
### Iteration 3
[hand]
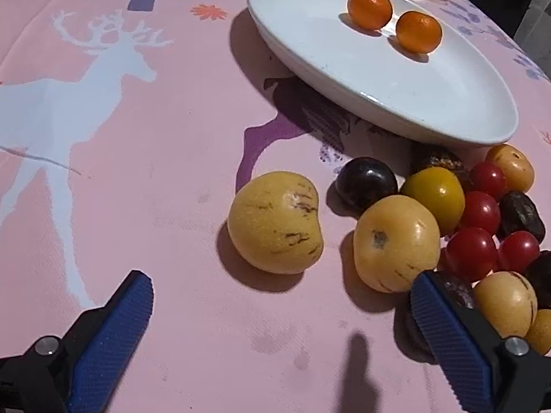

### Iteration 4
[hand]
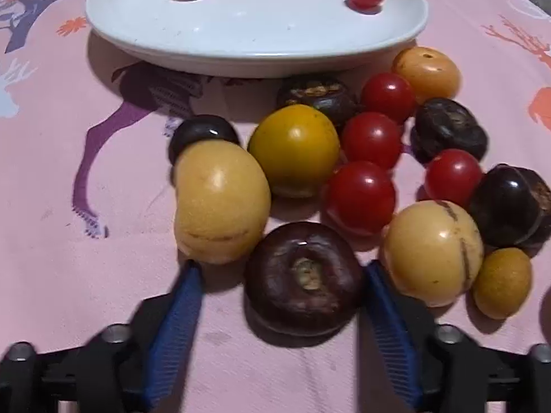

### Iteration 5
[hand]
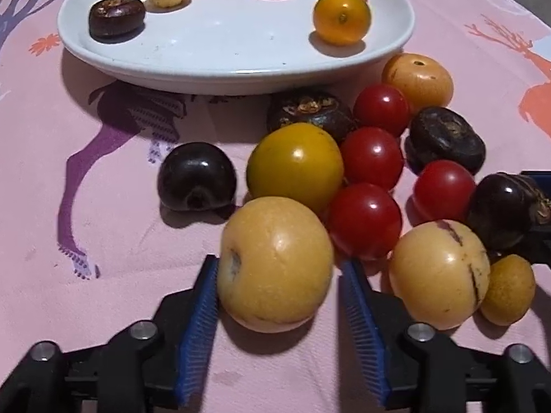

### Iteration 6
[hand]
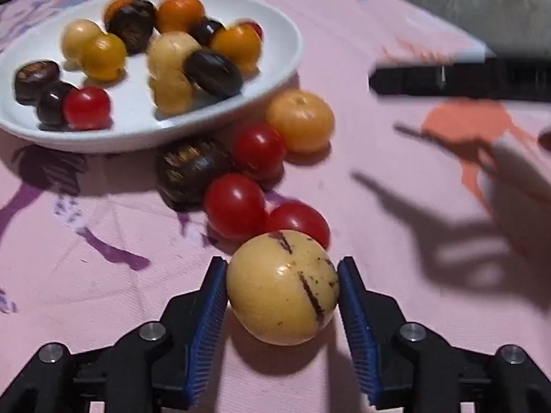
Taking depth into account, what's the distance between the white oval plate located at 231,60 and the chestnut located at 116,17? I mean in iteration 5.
8.6cm
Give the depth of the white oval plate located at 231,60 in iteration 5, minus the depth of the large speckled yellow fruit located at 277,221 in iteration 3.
7.1cm
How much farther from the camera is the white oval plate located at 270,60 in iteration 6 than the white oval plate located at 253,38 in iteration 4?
4.9cm
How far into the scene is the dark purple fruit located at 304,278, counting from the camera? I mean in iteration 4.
10.7cm
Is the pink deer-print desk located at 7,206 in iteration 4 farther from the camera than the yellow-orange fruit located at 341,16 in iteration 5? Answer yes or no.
no
